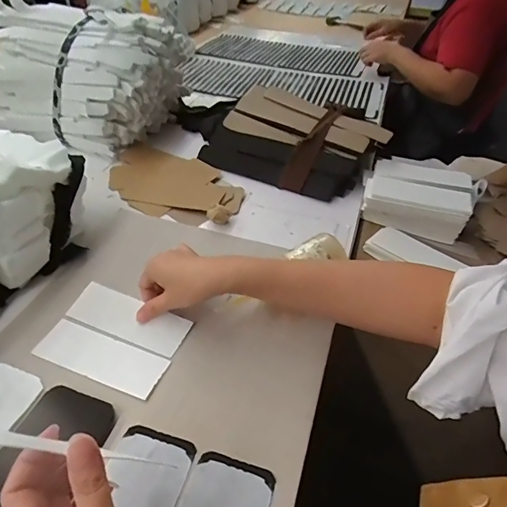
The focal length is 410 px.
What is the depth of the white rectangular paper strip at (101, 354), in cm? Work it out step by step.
Endpoints: (45, 336), (158, 381)
Real span ≈ 13.5 cm
Span in pixels = √((158 - 45)² + (381 - 336)²) = 122 px
Distance = focal length · real span / span in pixels = 410 · 13.5 / 122 = 45.4 cm
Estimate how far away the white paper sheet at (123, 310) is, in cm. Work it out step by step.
Endpoints: (77, 298), (183, 340)
Real span ≈ 13.4 cm
Span in pixels = √((183 - 77)² + (340 - 298)²) = 114 px
Distance = focal length · real span / span in pixels = 410 · 13.4 / 114 = 48.2 cm
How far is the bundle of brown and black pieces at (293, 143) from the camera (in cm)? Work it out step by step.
Endpoints: (198, 156), (388, 133)
Real span ≈ 35.3 cm
Span in pixels = √((388 - 198)² + (156 - 133)²) = 191 px
Distance = focal length · real span / span in pixels = 410 · 35.3 / 191 = 75.8 cm
